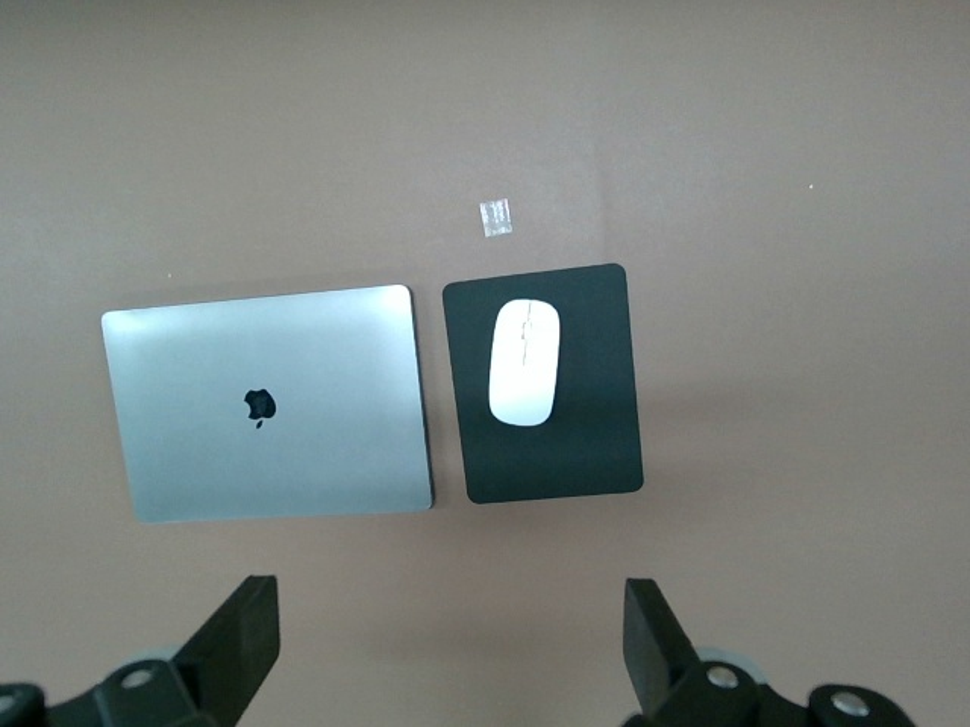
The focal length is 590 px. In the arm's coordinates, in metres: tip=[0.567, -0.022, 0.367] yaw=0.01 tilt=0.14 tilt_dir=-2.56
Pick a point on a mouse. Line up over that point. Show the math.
Mouse: pixel (523, 367)
Where the gripper would land: (525, 375)
Error right in the picture ≈ -0.001 m
Error up in the picture ≈ 0.008 m
Picture right, in the arm's axes = (cos(yaw), sin(yaw)) = (cos(0.01), sin(0.01)) = (1.000, 0.010)
Picture up, in the arm's axes = (-sin(yaw), cos(yaw)) = (-0.010, 1.000)
Move = error right · picture right + error up · picture up = -0.001 · (1.000, 0.010) + 0.008 · (-0.010, 1.000) = (-0.001, 0.008) m
New position = tip + move = (0.567, -0.022) + (-0.001, 0.008) = (0.566, -0.014) m
Distance to move = √((-0.001)² + 0.008²) = 0.008 m
Lined up to begin with (within 0.02 m)? 0.008 < 0.02, so yes
